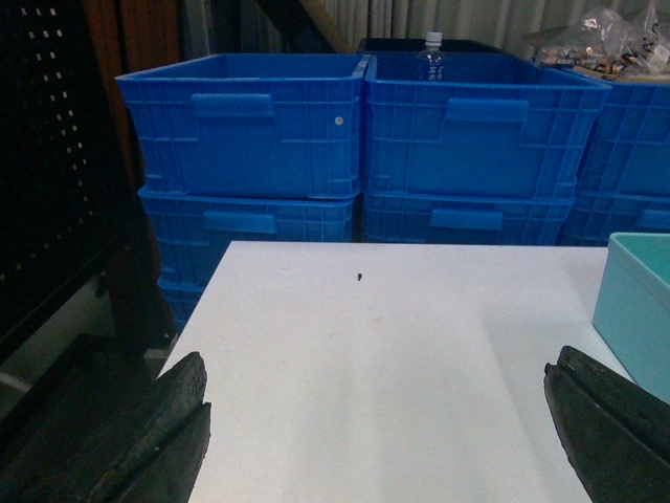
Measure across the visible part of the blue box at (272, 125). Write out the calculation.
Actual size: about 30.3 cm
Edge pixels: (134, 124), (359, 126)
Size in pixels = sqrt((359 - 134)^2 + (126 - 124)^2) = 225 px
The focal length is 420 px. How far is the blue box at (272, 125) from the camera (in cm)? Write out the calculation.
Distance from the camera = focal length * actual size / size in pixels = 420 * 30.3 / 225 = 56.6 cm
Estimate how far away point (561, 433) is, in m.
0.097
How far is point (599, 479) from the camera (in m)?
0.087
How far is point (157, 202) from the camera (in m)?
0.608
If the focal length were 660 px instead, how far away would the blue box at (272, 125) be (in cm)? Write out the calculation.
Distance from the camera = focal length * actual size / size in pixels = 660 * 30.3 / 225 = 88.9 cm
